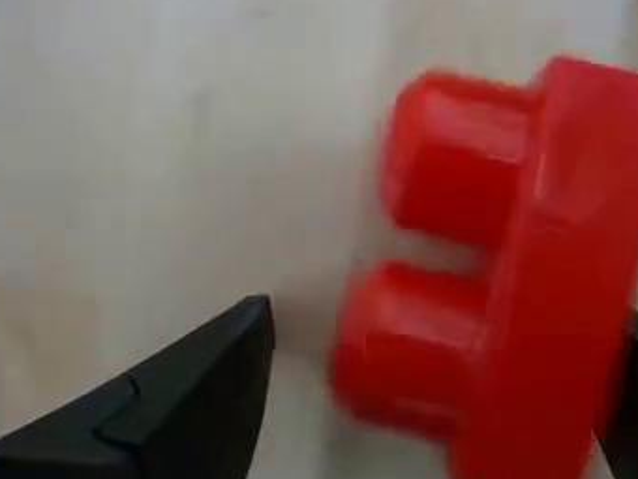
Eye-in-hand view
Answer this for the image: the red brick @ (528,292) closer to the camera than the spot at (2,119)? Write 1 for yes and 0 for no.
1

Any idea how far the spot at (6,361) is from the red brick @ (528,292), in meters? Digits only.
0.088

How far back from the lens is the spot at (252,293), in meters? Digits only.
0.110

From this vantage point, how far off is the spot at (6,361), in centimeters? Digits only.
10.9

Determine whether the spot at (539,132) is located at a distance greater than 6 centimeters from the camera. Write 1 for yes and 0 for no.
1

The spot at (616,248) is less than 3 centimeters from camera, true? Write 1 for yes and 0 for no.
0

